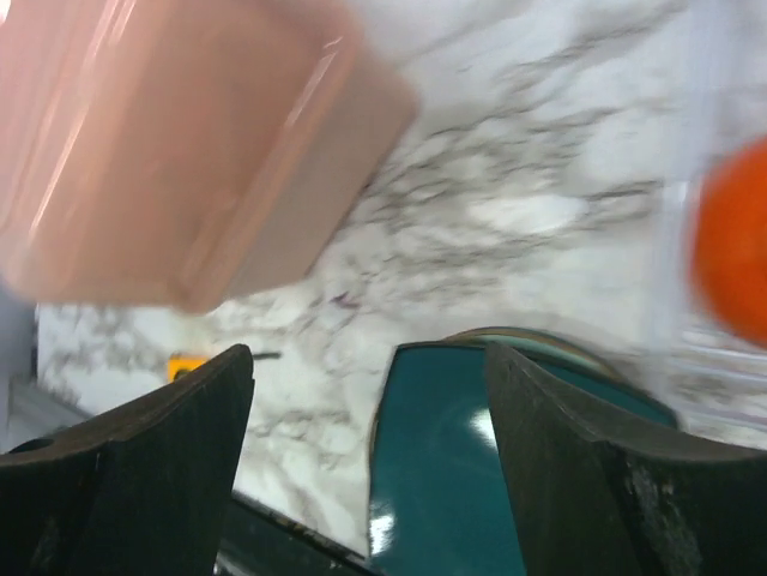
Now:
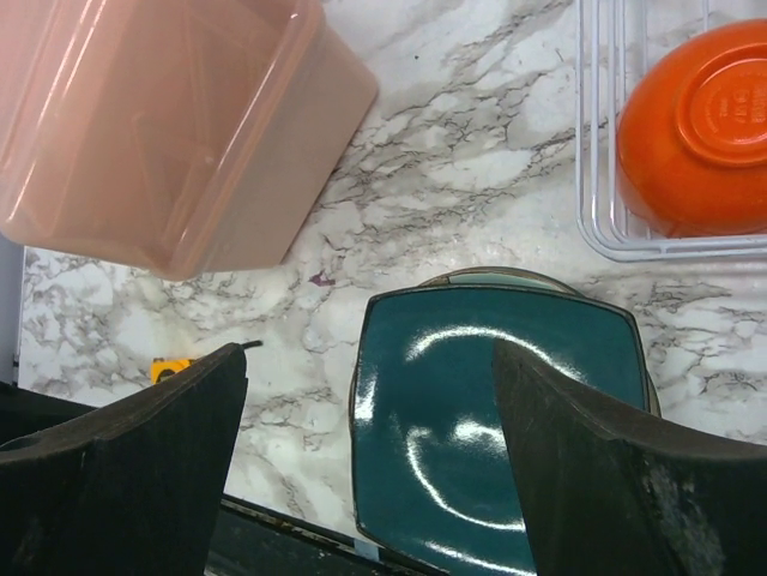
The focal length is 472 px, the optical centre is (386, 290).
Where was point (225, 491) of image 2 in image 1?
[239, 490]
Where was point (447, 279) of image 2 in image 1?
[479, 336]
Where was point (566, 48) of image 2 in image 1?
[640, 86]
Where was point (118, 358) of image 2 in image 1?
[135, 344]
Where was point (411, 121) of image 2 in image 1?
[452, 145]
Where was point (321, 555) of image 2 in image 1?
[332, 565]
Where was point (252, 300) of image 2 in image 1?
[271, 310]
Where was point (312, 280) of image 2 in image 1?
[334, 300]
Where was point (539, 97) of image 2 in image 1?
[603, 140]
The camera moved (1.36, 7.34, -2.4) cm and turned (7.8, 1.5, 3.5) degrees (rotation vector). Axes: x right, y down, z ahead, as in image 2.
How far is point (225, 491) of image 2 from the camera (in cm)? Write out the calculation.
Same point in image 1: (239, 490)
Lens distortion: small
Corrected for the turn = (239, 490) rotated by (-7.8, -1.5, -3.5) degrees = (230, 583)
Disparity in y = 583 - 491 = 92 px
Pixels from centre = 583 - 290 = 293 px
Depth = (focal length × move down - pixels from centre × move ahead) / disparity = (472 × 7.34 - 293 × (-2.4)) / 92 = (3464.48 - (-703.2)) / 92 = 4167.68 / 92 = 45.3 cm
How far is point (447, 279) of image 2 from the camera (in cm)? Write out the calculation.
Same point in image 1: (479, 336)
Lens distortion: small
Corrected for the turn = (479, 336) rotated by (-7.8, -1.5, -3.5) degrees = (473, 396)
Disparity in y = 396 - 279 = 117 px
Pixels from centre = 396 - 290 = 106 px
Depth = (focal length × move down - pixels from centre × move ahead) / disparity = (472 × 7.34 - 106 × (-2.4)) / 117 = (3464.48 - (-254.4)) / 117 = 3718.88 / 117 = 31.8 cm
